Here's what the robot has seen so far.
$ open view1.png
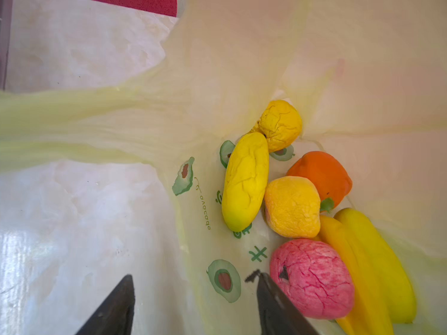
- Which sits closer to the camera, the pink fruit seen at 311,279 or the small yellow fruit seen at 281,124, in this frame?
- The pink fruit.
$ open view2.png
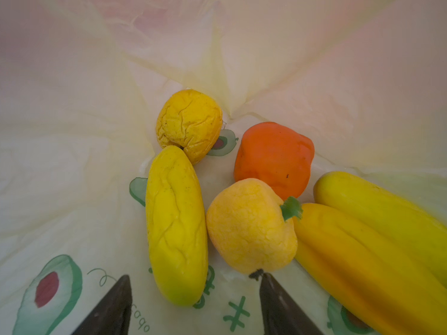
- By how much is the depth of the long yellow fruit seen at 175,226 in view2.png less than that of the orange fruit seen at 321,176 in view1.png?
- 9.4 centimetres.
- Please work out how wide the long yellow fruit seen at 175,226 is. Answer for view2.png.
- 4.6 centimetres.
